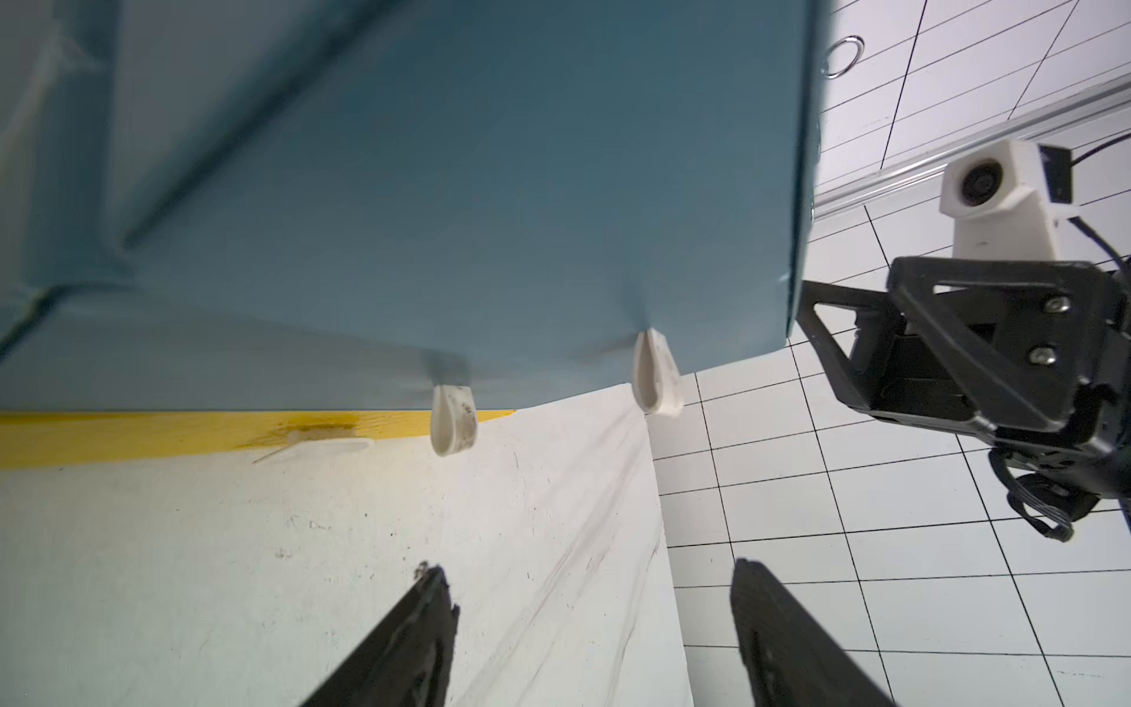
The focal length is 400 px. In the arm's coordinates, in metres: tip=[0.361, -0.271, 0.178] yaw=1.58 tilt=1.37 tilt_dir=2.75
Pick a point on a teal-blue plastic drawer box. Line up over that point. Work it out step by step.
Teal-blue plastic drawer box: pixel (490, 213)
Going straight down, the gripper lands at: (210, 616)
Gap right in the image: about -0.075 m, after correcting for the viewing angle (in raw pixels, the point is right of the landing spot)
Gap up in the image: about 0.025 m
Image right, in the arm's axes = (cos(yaw), sin(yaw)) = (cos(1.58), sin(1.58)) = (-0.009, 1.000)
Image up, in the arm's axes = (-sin(yaw), cos(yaw)) = (-1.000, -0.009)
Move = gap right * image right + gap up * image up = -0.075 * (-0.009, 1.000) + 0.025 * (-1.000, -0.009) = (-0.024, -0.075) m
New position = tip + move = (0.361, -0.271) + (-0.024, -0.075) = (0.337, -0.346) m
Distance to move = sqrt((-0.024)^2 + (-0.075)^2) = 0.079 m
Lined up to begin with (within 0.02 m)? 0.079 >= 0.02, so no
